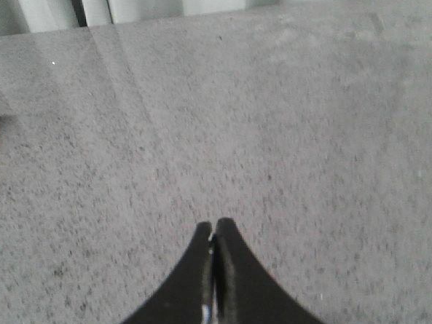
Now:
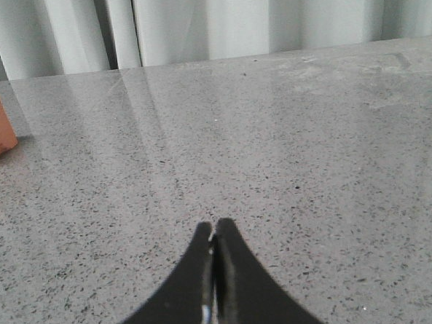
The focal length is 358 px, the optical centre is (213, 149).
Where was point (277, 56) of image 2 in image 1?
[254, 13]
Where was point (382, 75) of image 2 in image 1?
[355, 42]
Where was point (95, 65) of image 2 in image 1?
[61, 21]
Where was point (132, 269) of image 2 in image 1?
[122, 266]
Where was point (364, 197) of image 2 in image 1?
[328, 187]
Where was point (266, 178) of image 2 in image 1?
[241, 166]
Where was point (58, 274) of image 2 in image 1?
[55, 273]
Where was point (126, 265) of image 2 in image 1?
[116, 261]
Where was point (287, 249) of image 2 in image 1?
[258, 241]
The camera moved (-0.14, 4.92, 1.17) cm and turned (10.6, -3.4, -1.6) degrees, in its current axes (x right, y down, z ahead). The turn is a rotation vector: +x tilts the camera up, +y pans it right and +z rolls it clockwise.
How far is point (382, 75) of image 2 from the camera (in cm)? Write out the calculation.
Same point in image 1: (355, 42)
Lens distortion: small
Corrected for the turn = (355, 42) rotated by (-10.6, 3.4, 1.6) degrees = (377, 114)
Disparity in y = 114 - 75 = 39 px
Pixels from centre = 114 - 149 = -35 px
Depth = (focal length * move down - pixels from centre * move ahead) / disparity = (358 * 4.92 - (-35) * 1.17) / 39 = (1761.36 - (-40.95)) / 39 = 1802.31 / 39 = 46.2 cm
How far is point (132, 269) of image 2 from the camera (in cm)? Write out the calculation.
Same point in image 1: (122, 266)
Lens distortion: small
Corrected for the turn = (122, 266) rotated by (-10.6, 3.4, 1.6) degrees = (133, 340)
Disparity in y = 340 - 269 = 71 px
Pixels from centre = 340 - 149 = 191 px
Depth = (focal length * move down - pixels from centre * move ahead) / disparity = (358 * 4.92 - 191 * 1.17) / 71 = (1761.36 - 223.47) / 71 = 1537.89 / 71 = 21.7 cm
